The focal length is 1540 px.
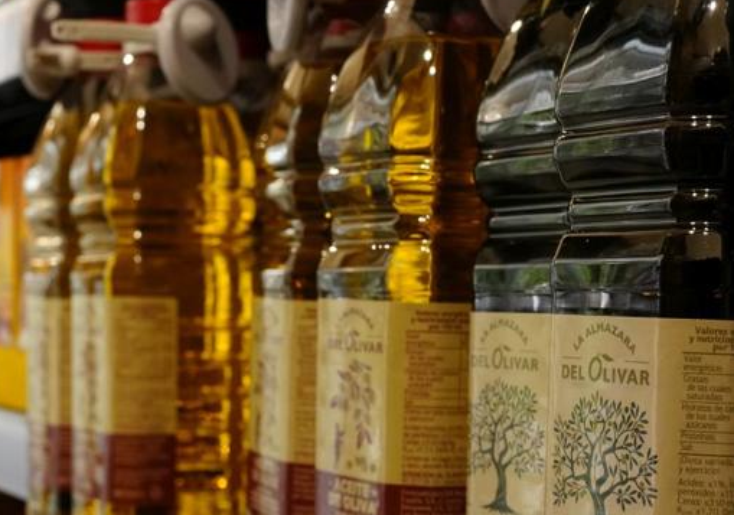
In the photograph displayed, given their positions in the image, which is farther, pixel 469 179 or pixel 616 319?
pixel 469 179

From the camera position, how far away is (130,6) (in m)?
1.15

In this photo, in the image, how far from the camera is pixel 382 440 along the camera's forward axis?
0.78 meters

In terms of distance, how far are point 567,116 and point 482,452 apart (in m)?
0.17

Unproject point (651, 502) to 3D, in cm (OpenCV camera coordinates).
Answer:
(11, 9, 60)

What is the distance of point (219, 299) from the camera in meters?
1.14

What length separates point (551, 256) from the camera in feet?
2.29

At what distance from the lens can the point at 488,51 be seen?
0.85 metres

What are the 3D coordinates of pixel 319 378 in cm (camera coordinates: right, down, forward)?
(-3, 7, 84)

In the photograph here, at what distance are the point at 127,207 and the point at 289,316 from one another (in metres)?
0.29

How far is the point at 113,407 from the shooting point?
1.04 m

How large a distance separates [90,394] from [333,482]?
32 centimetres

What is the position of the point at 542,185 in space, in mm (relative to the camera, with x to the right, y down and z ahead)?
(79, -32, 716)

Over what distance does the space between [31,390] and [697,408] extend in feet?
2.43

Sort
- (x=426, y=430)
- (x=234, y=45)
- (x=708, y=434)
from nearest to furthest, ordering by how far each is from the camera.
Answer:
(x=708, y=434), (x=426, y=430), (x=234, y=45)

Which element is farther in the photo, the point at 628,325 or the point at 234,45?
the point at 234,45

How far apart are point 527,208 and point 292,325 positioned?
0.21 metres

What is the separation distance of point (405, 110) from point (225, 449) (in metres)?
0.37

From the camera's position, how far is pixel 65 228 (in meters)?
1.29

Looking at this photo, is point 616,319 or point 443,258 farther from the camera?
point 443,258

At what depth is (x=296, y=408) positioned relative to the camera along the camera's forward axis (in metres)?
0.90

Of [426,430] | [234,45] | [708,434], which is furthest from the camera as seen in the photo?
[234,45]

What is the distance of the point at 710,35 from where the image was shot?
0.60 meters
